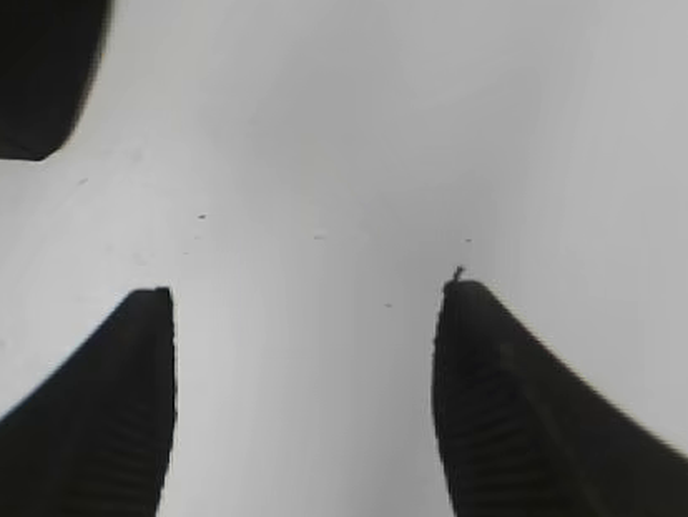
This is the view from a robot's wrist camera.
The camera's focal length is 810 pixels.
estimated depth of the spot at pixel (x=549, y=148): 13.8 inches.
the spot at pixel (x=215, y=108) distance to camera: 13.2 inches.
the spot at pixel (x=549, y=148) to the spot at pixel (x=215, y=108) dist: 5.7 inches.
camera range to the spot at pixel (x=160, y=138): 13.3 inches.
sensor-to-spot at pixel (x=451, y=421) distance: 4.5 inches.
farther one between the spot at pixel (x=39, y=87) and the spot at pixel (x=451, y=200): The spot at pixel (x=451, y=200).
the spot at pixel (x=160, y=138)–the spot at pixel (x=228, y=251) distance: 2.2 inches.
